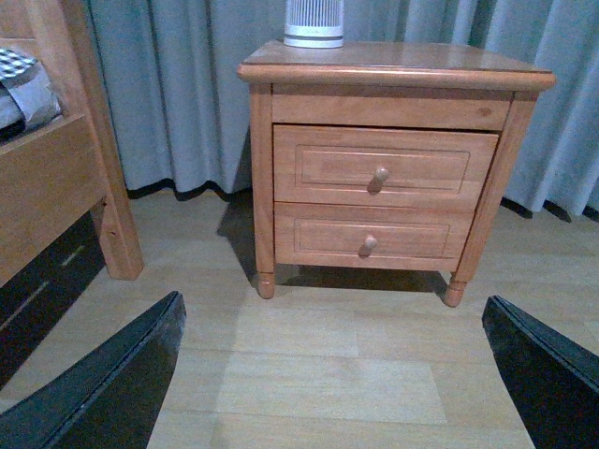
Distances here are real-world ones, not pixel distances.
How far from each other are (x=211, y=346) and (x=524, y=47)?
933mm

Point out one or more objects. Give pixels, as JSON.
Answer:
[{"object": "nightstand", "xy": [393, 70]}]

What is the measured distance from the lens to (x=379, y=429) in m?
0.56

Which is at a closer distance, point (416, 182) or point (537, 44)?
point (416, 182)

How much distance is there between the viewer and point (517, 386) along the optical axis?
0.09 metres

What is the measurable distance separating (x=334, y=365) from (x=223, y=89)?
26.62 inches

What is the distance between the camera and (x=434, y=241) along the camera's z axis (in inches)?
26.77

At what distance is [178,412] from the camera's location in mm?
577

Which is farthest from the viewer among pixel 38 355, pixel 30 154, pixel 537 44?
pixel 537 44

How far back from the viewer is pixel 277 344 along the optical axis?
27.35 inches

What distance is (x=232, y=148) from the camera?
99.1cm

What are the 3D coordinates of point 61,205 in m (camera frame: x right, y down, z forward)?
(-0.377, -0.039, 0.586)

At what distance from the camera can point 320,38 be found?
70.1cm

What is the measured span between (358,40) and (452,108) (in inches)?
15.72

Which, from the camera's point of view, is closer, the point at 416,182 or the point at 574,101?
the point at 416,182

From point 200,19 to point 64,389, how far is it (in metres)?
0.96

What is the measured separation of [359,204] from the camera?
2.123 feet

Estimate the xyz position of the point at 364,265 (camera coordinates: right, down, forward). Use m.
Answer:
(0.125, 0.068, 0.718)
